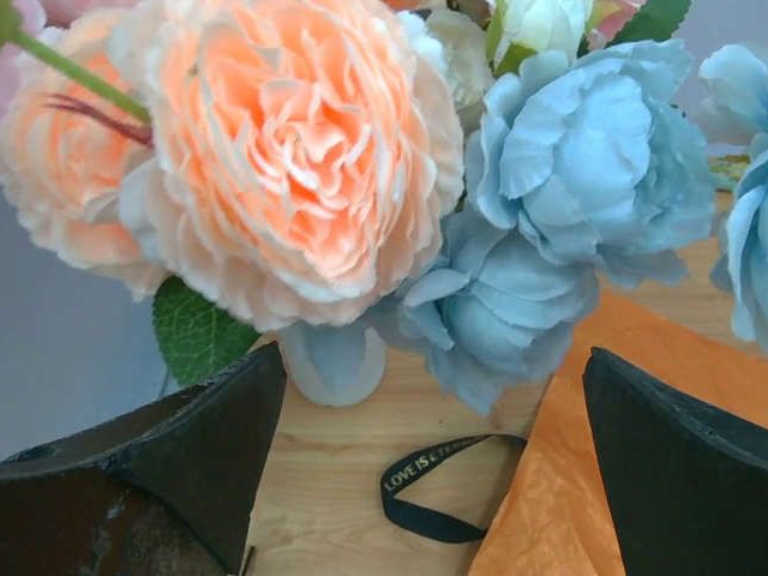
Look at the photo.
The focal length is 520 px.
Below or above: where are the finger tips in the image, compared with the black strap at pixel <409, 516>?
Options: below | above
above
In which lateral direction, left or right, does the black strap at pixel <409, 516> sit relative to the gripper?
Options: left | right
left
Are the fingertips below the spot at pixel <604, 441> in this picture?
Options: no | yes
no
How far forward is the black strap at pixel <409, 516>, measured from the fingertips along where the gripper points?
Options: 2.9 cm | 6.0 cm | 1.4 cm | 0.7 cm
6.0 cm
